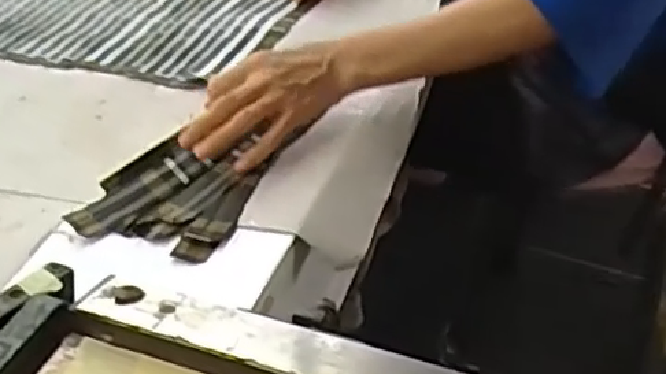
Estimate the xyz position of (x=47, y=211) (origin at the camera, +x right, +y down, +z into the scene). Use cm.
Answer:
(-23.9, 2.1, 68.4)

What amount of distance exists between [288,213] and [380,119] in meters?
0.156

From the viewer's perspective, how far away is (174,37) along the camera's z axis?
940 mm

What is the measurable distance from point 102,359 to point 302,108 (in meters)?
0.387

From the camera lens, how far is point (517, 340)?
62.18 inches

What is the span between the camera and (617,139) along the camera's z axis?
3.570 feet

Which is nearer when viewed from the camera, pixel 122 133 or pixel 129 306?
pixel 129 306

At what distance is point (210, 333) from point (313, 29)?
2.039 feet

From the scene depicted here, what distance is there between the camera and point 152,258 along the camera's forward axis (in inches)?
24.30

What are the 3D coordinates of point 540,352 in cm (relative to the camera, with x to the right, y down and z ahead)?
(36.7, 29.7, 157.2)

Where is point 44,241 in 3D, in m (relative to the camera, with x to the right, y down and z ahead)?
(-0.227, 0.043, 0.643)

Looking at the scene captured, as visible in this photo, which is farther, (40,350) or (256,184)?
(256,184)

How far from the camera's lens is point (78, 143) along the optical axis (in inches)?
31.41

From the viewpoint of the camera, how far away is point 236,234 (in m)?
0.636

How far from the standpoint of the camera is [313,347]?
14.58 inches

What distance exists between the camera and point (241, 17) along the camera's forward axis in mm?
979

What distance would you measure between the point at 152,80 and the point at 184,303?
0.519 meters

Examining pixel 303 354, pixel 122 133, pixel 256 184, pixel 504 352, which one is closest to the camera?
pixel 303 354

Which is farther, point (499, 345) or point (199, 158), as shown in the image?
point (499, 345)

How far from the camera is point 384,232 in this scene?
148.5cm

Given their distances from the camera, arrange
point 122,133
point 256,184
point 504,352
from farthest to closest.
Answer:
point 504,352
point 122,133
point 256,184

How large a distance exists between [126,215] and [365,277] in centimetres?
95.2

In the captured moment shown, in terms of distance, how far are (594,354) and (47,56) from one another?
1092mm
